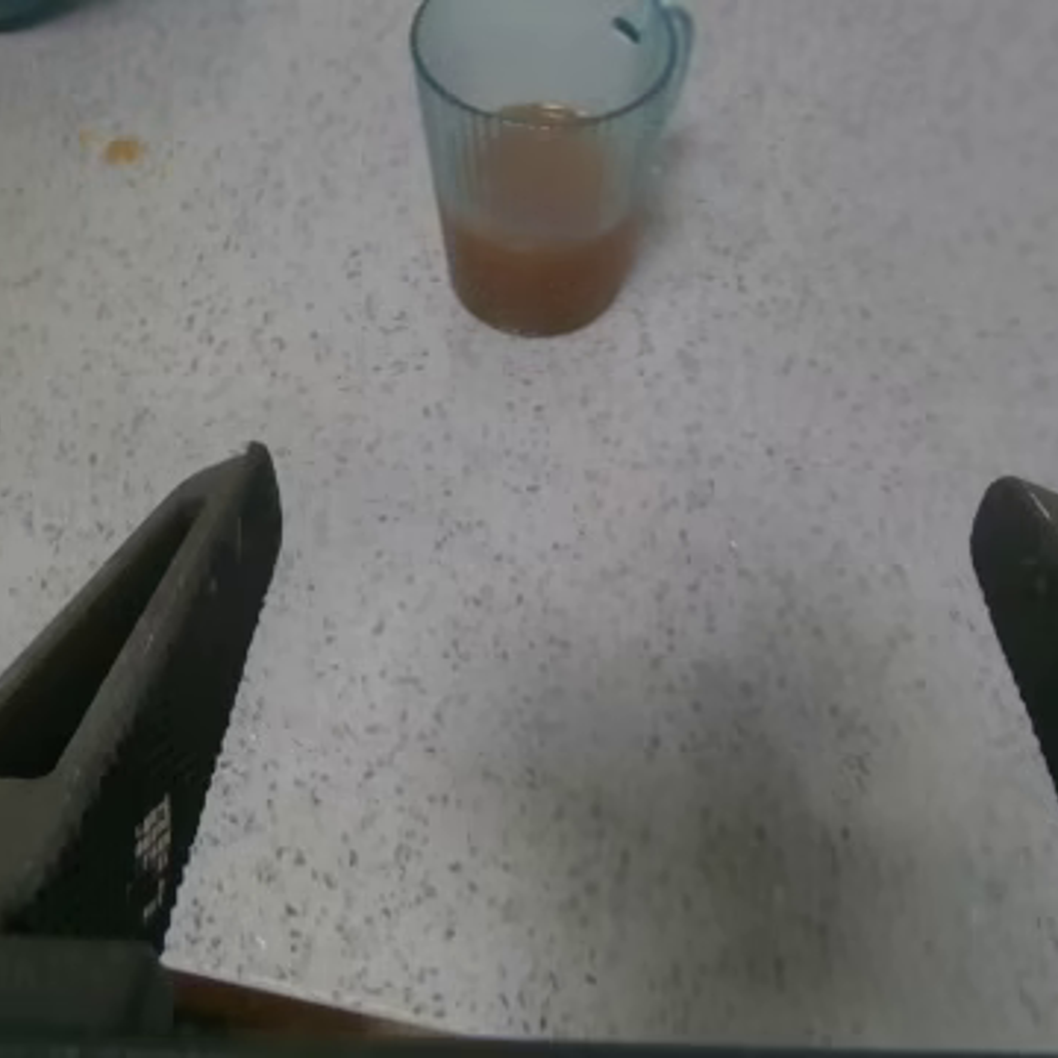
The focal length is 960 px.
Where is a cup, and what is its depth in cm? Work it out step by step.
Location: (548, 163)
Opposite edges: (430, 167), (653, 167)
Apparent size = 653 - 430 = 223 px
Physical size: about 7.5 cm
Depth = focal length * physical size / apparent size = 960 * 7.5 / 223 = 32.3 cm
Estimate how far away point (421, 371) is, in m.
0.372
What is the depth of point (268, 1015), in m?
0.269
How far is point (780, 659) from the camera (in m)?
0.322
